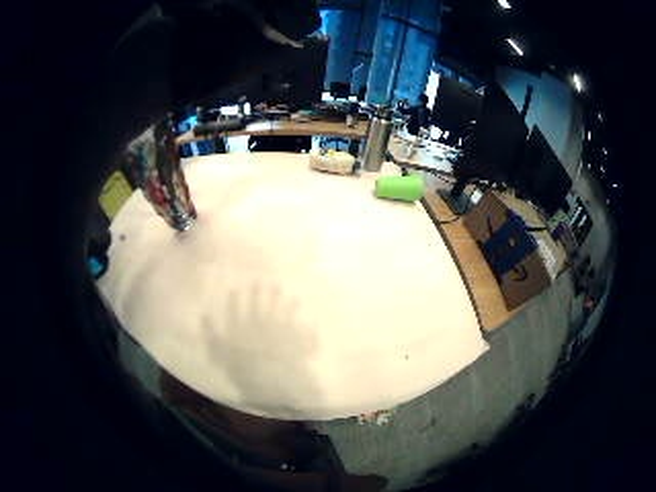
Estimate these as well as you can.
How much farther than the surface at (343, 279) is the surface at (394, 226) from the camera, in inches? approx. 4.3 in
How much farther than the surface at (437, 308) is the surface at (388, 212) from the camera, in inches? approx. 7.1 in
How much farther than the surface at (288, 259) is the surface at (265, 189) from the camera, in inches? approx. 5.7 in
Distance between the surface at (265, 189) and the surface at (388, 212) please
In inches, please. approx. 13.9 in
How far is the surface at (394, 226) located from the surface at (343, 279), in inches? approx. 7.9 in
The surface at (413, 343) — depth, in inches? approx. 7.7 in
